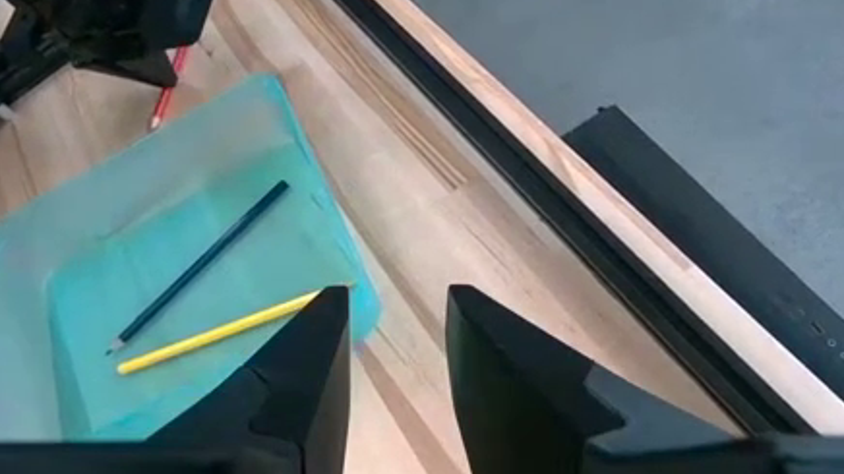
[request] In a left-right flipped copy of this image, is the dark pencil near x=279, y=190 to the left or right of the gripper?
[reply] Right
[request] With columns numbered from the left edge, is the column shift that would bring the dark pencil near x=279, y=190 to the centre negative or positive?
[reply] Positive
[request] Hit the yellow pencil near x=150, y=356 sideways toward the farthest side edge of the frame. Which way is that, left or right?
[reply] Right
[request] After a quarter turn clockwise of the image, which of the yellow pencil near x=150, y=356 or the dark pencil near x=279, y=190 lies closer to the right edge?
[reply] The dark pencil
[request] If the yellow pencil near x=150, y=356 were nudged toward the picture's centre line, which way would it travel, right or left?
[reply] Right
